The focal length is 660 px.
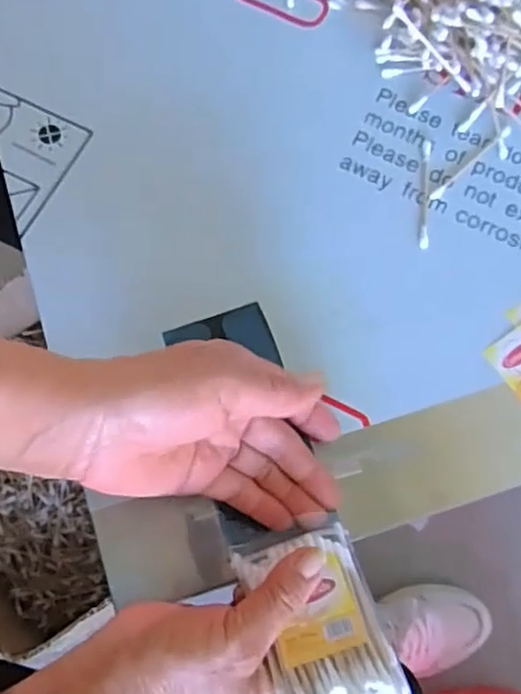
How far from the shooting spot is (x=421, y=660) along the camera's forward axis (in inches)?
27.18

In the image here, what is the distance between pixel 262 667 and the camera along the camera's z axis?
0.295 meters

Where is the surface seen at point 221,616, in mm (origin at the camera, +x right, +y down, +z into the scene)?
(-17, 121, 287)

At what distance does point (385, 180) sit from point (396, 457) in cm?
17.4

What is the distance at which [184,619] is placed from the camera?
0.954ft

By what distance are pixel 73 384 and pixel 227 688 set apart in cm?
14.9

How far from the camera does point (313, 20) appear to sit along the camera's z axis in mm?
460

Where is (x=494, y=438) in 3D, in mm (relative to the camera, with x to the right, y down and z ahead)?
(132, 53, 371)

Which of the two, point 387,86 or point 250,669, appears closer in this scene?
point 250,669

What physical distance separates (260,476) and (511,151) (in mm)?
264

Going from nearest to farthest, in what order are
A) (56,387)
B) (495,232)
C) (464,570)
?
(56,387) < (495,232) < (464,570)

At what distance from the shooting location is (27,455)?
0.269 m

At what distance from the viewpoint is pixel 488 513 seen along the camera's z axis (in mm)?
797

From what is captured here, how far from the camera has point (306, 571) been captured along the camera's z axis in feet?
0.999

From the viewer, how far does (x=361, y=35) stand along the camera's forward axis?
1.471 ft

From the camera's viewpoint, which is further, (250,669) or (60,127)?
(60,127)

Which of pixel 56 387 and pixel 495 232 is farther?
pixel 495 232

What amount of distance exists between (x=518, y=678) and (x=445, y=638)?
0.129 m

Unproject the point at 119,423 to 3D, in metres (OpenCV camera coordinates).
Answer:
(-0.058, 0.032, 0.270)

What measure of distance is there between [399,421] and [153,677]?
7.36 inches

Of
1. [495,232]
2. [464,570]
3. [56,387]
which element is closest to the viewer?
[56,387]

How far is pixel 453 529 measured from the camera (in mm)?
793

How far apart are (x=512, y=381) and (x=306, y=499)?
0.141 meters
